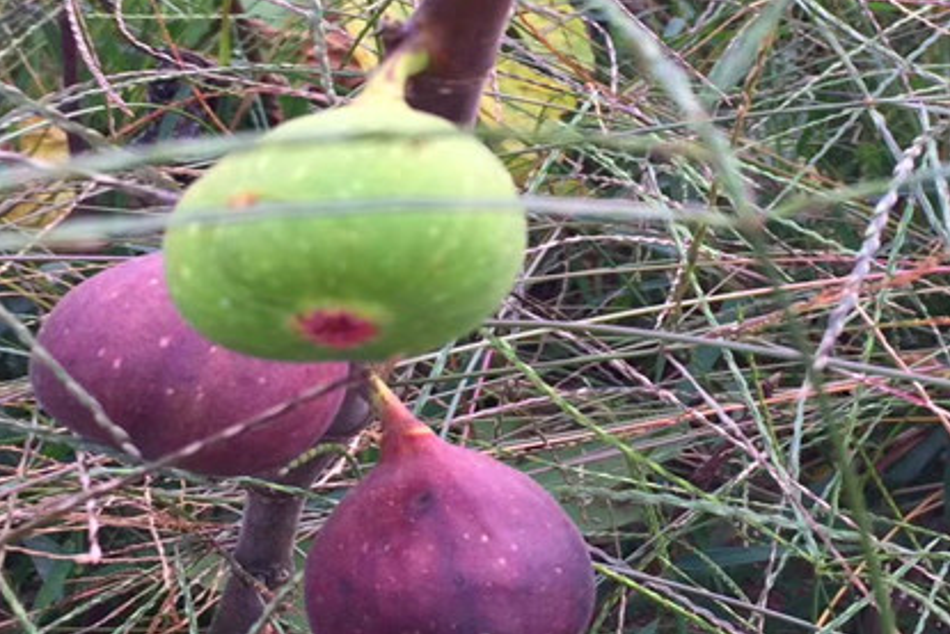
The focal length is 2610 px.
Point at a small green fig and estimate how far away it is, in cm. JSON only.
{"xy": [349, 236], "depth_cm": 28.4}
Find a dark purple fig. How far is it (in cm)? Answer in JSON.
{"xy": [172, 381], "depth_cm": 35.3}
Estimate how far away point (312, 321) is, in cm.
29.5
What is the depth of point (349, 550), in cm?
36.4
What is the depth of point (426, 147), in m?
0.28
